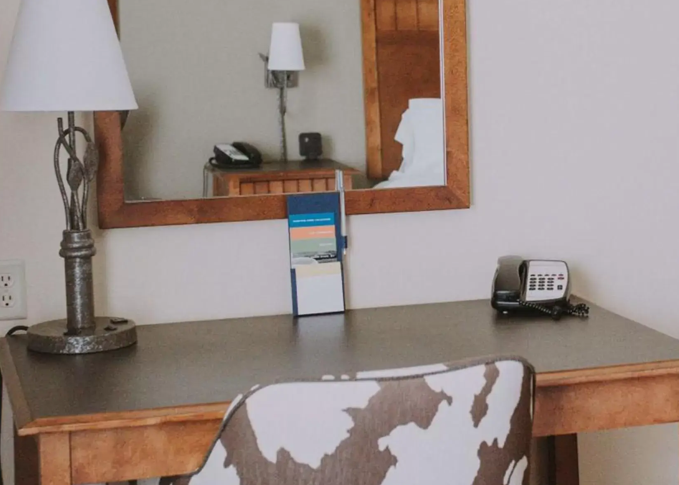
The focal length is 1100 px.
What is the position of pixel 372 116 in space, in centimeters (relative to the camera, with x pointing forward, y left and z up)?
(212, -6, 24)

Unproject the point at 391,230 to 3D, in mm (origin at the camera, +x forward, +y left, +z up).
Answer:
(2176, -102, 23)

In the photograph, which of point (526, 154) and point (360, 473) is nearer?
point (360, 473)

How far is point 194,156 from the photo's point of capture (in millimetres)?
2031

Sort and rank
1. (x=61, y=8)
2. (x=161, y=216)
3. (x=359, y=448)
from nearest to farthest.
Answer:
(x=359, y=448) → (x=61, y=8) → (x=161, y=216)

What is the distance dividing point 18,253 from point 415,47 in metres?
0.85

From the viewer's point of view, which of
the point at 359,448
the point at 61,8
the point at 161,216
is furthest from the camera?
the point at 161,216

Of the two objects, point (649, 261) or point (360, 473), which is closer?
point (360, 473)

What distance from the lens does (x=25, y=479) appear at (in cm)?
184

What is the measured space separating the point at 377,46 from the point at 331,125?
0.18 meters

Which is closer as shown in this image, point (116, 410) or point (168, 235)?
point (116, 410)

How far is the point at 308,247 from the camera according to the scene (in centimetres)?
208

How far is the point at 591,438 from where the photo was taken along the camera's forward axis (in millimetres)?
2357

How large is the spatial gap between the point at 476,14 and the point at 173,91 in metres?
0.63

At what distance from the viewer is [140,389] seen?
161 centimetres

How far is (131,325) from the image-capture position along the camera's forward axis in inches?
75.0

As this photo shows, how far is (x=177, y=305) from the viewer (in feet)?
6.83

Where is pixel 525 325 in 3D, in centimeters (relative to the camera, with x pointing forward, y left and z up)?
(197, -33, -15)

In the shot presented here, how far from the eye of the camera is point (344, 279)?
2161mm

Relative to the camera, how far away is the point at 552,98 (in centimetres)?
224

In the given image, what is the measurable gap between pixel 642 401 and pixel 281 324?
0.65 meters

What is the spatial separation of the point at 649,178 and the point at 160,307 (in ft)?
3.41

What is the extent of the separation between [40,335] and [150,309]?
0.27m
